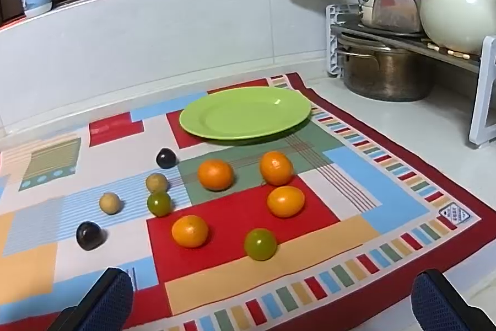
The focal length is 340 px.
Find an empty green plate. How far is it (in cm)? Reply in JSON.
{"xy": [246, 113], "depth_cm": 59.0}
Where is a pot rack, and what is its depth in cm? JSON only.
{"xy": [411, 33], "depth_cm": 52.4}
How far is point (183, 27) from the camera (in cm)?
60.2
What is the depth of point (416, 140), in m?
0.481
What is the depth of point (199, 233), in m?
0.312
